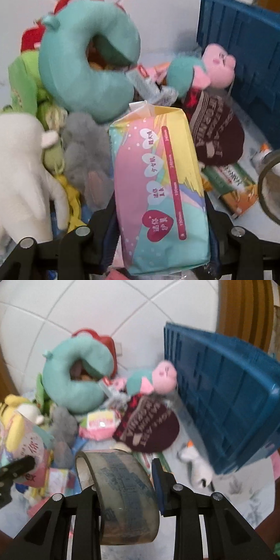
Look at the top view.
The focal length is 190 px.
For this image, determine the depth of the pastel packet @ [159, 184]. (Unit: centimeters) about 9.1 cm
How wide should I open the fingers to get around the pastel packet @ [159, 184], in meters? about 0.043 m
